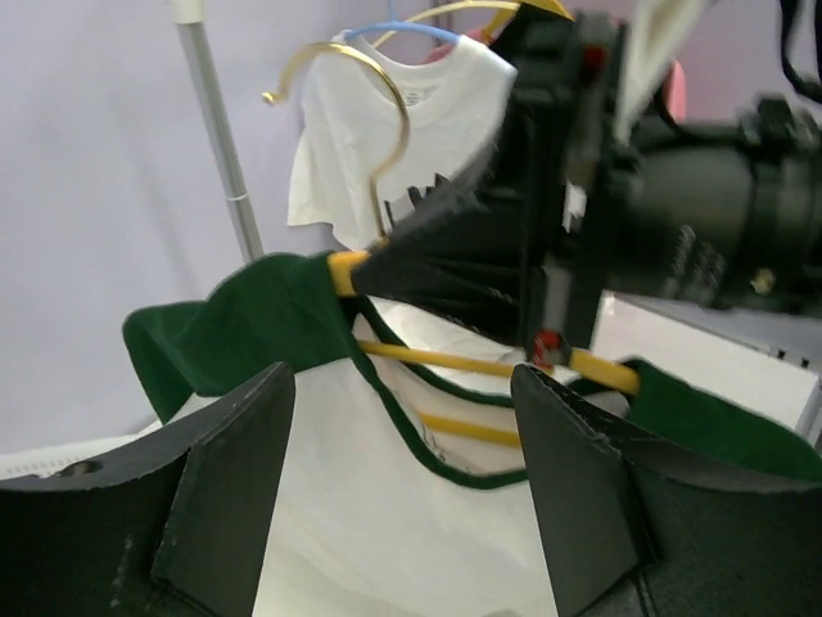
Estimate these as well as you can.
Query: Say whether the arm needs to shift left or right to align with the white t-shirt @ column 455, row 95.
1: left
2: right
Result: 2
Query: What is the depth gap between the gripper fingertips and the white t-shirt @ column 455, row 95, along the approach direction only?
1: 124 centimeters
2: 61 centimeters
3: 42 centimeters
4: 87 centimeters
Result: 3
